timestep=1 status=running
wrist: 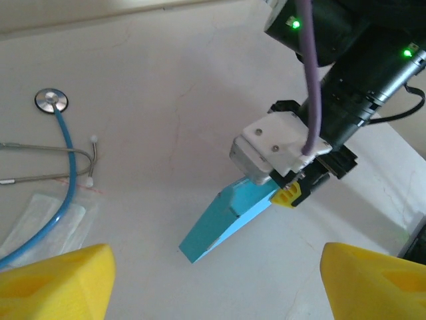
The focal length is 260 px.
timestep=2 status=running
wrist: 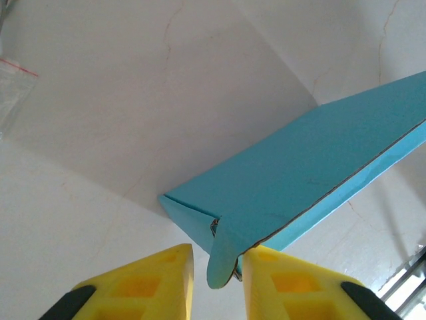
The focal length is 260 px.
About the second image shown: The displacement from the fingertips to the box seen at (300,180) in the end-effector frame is 41 mm right, 7 mm up and 43 mm forward.
